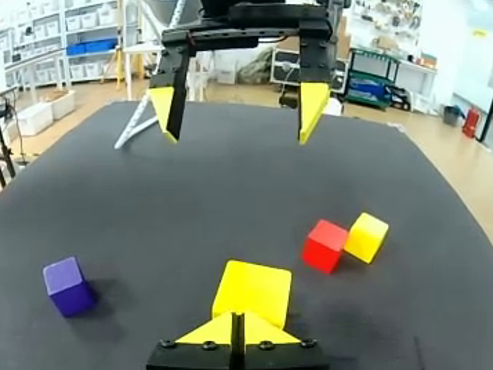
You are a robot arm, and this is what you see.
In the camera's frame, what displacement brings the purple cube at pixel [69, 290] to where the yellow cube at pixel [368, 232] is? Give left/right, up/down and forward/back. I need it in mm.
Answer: Right: 237 mm; up: 37 mm; forward: 76 mm
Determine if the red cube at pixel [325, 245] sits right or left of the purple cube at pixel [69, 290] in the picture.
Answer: Right
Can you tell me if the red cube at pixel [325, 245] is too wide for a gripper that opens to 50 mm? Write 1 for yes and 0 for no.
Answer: 0
